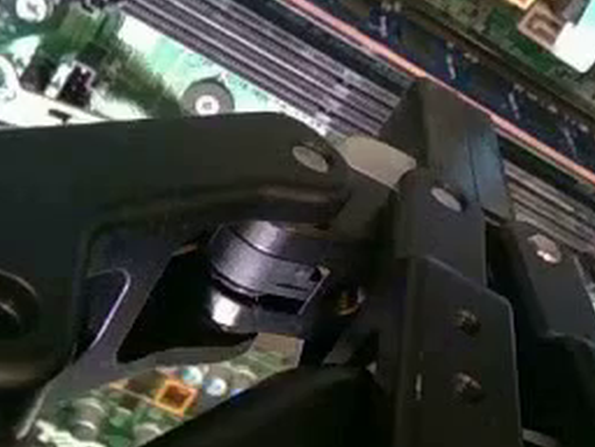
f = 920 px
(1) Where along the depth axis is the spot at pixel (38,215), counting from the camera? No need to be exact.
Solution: 3 inches
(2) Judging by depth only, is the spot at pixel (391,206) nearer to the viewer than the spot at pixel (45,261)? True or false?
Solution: False
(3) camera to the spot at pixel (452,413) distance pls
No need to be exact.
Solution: 3 inches
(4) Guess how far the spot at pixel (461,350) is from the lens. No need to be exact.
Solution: 3 inches
